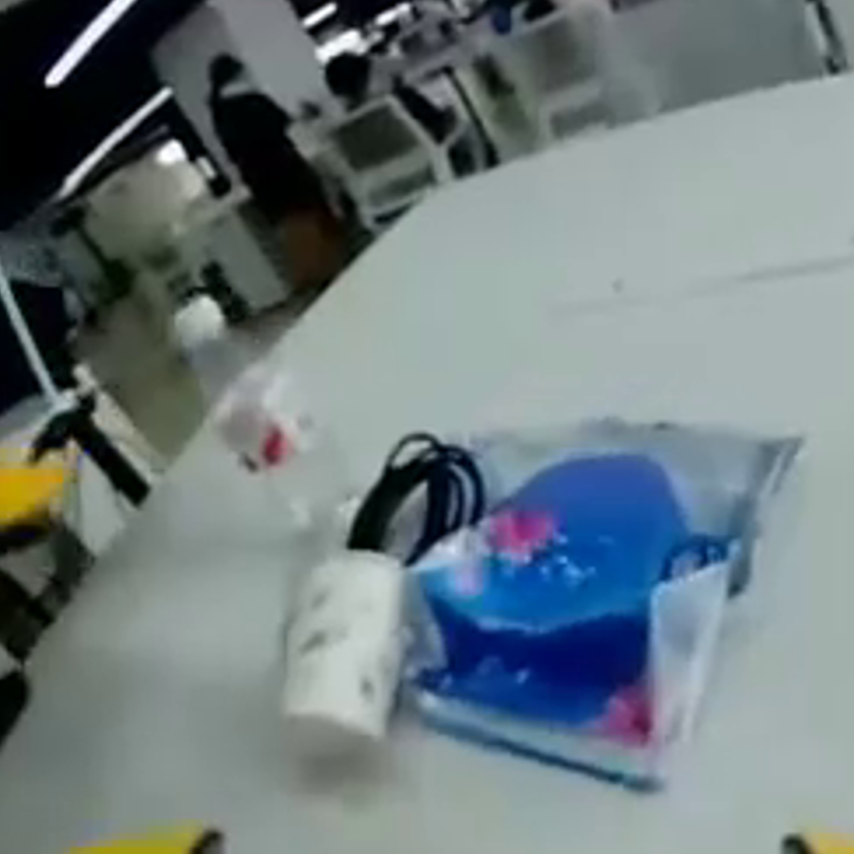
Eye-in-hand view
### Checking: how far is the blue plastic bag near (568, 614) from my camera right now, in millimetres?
292 mm.

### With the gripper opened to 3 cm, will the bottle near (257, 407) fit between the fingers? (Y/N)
N.

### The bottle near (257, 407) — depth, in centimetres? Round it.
44 cm.

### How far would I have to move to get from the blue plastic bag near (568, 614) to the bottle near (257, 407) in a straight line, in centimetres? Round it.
25 cm.

